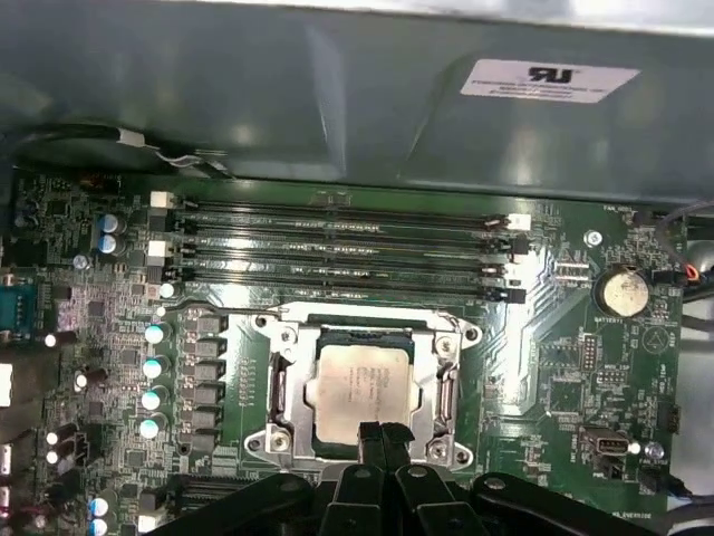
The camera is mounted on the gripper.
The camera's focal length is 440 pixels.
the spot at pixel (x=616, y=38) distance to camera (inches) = 2.8
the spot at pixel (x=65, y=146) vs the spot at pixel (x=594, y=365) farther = spot at pixel (x=594, y=365)
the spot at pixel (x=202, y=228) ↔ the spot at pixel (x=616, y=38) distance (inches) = 6.5
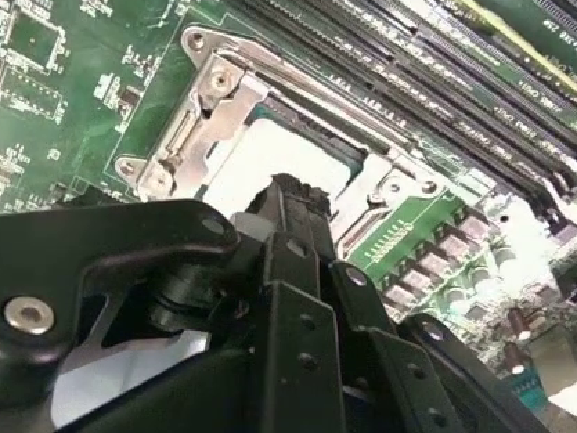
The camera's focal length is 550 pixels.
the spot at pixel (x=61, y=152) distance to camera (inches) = 7.8
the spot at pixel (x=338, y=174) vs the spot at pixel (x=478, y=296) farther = spot at pixel (x=478, y=296)
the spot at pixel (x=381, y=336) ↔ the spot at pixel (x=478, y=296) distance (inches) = 5.6
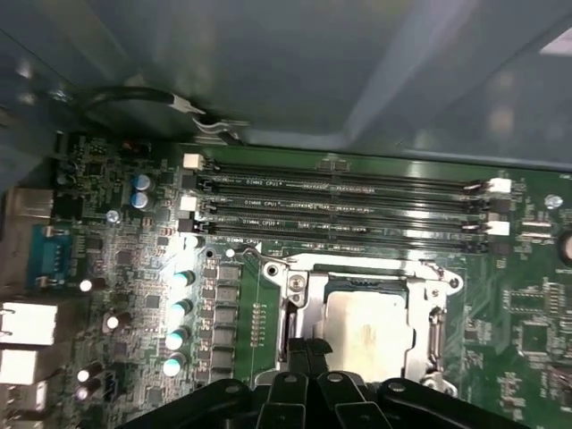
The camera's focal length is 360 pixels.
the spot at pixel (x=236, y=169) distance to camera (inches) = 7.1
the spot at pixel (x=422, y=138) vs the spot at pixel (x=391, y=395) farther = spot at pixel (x=422, y=138)
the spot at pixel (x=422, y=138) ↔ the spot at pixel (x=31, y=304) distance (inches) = 7.2
